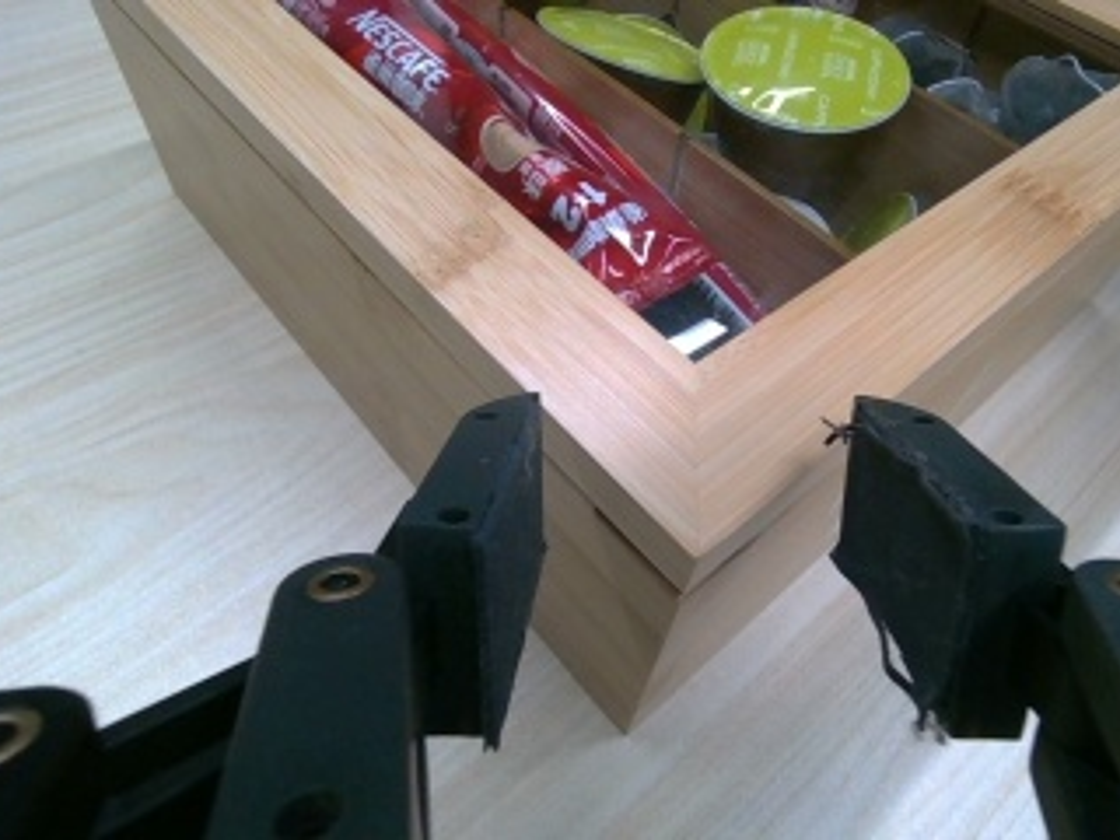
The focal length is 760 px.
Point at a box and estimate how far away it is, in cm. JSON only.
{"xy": [439, 309], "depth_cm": 12.2}
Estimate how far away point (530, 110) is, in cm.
18.0
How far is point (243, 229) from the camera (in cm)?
20.1
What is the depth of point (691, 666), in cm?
16.3
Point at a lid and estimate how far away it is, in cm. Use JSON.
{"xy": [799, 64], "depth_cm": 18.7}
